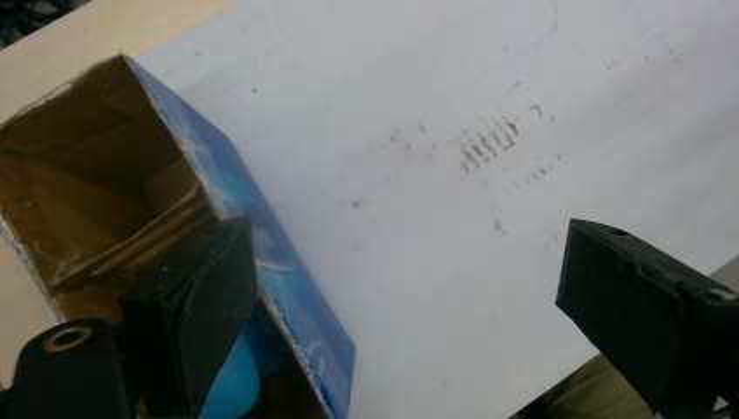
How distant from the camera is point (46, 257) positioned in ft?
0.701

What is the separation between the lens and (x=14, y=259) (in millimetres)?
374

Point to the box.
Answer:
(262,243)

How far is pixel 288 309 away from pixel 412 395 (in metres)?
0.207

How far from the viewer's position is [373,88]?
38.9cm

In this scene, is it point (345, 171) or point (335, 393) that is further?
point (345, 171)

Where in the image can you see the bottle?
(234, 381)

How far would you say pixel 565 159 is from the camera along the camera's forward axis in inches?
15.42

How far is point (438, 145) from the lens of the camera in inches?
15.25

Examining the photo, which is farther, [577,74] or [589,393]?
[589,393]

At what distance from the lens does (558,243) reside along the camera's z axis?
38.5 centimetres

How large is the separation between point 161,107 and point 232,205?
0.221ft

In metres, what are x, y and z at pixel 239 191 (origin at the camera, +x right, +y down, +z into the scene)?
(-0.095, -0.014, 0.277)

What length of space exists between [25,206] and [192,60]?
0.223 metres

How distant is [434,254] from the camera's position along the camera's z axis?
1.241 feet

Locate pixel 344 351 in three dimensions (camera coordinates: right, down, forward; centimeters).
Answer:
(-2.1, 11.6, 31.0)

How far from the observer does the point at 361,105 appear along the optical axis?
0.387m

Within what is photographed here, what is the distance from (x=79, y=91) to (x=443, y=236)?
0.308m
